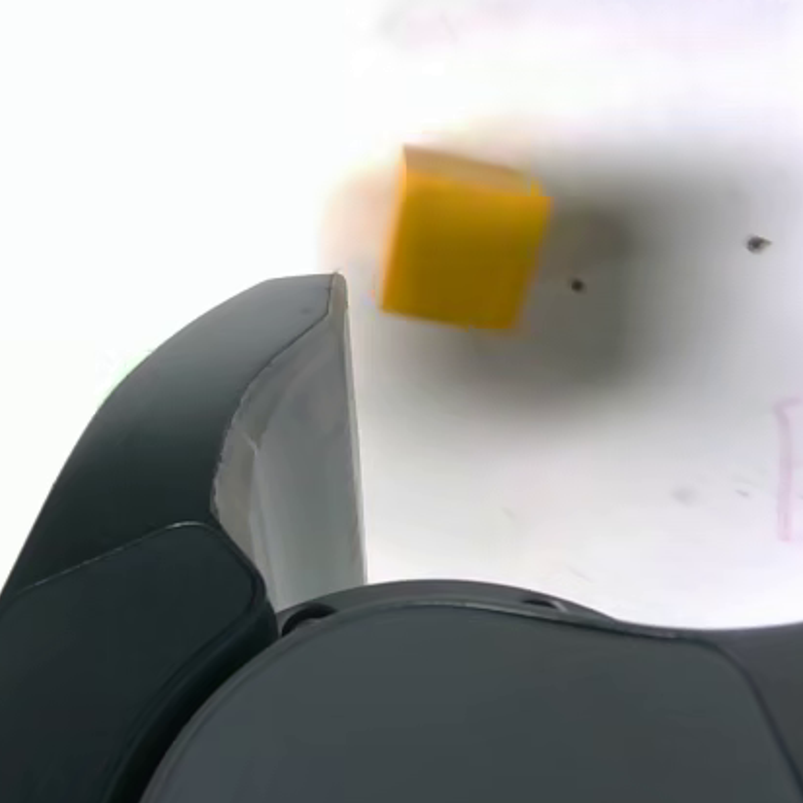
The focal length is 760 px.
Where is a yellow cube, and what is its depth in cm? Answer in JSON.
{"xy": [463, 240], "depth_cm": 20.7}
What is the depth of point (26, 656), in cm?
6.5
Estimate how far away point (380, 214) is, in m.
0.24
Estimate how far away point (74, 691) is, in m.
0.06
